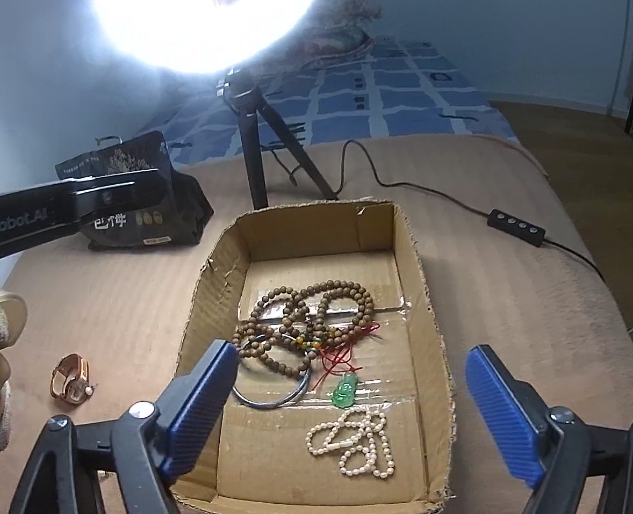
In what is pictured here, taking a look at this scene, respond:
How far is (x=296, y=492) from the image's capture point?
0.621 ft

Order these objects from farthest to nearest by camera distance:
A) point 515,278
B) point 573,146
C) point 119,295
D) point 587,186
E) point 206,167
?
point 573,146, point 587,186, point 206,167, point 119,295, point 515,278

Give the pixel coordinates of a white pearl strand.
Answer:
[354,439]

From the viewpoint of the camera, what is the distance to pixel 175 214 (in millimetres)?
373

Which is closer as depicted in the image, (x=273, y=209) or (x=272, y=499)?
(x=272, y=499)

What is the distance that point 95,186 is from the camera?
0.123 meters

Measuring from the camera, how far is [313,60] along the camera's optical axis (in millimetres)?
944

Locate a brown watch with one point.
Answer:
(72, 377)

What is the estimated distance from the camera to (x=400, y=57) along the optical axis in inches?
38.60

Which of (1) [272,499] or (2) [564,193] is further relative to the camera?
(2) [564,193]

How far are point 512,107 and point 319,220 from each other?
1.572 meters

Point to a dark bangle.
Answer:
[268,398]

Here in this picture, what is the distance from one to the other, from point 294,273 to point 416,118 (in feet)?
1.423

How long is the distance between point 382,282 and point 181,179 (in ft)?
0.861

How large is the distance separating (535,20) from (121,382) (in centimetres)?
189.8

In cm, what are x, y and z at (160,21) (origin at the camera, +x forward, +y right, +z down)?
(24.3, -16.4, -23.4)

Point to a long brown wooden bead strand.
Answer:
(314,315)

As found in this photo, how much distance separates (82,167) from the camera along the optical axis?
1.213ft

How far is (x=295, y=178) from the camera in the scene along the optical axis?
470mm

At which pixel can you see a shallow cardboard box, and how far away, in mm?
[418, 277], 239 mm

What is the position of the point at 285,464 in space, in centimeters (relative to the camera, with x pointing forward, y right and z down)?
(20.5, -2.6, 15.0)

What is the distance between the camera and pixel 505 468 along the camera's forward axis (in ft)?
0.565
